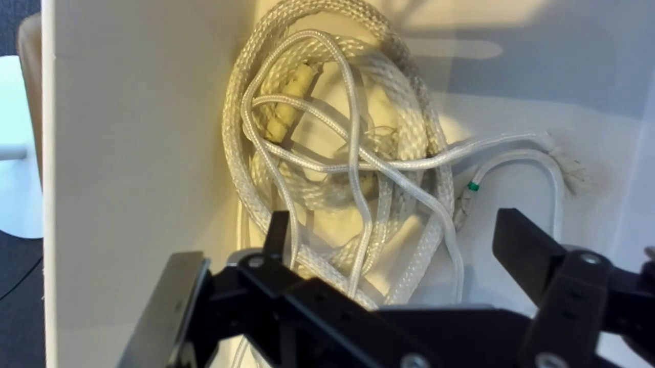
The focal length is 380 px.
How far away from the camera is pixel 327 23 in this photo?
26.6 cm

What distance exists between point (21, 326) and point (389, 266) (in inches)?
58.26

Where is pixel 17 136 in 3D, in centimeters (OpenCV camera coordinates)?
(-92.9, -14.5, 113.0)

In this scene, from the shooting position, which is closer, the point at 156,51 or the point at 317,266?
the point at 156,51

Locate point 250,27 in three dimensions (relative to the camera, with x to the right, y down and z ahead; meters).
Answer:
(-0.058, -0.119, 0.285)

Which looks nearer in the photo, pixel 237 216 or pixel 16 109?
pixel 237 216

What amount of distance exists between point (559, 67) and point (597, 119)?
1.60 inches

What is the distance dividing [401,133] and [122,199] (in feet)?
0.580

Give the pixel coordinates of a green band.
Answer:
(474, 187)

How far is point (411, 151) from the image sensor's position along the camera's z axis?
240mm

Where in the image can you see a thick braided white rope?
(231,148)

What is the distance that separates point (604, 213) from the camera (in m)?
0.244

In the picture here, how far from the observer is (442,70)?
0.255m

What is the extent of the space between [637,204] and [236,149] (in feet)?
0.885

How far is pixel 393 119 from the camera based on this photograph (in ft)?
0.851

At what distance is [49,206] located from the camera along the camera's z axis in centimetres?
18.9

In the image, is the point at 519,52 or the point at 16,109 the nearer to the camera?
the point at 519,52

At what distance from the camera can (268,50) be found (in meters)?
0.274

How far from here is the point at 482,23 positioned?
24.5 centimetres

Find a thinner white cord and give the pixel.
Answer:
(355,153)
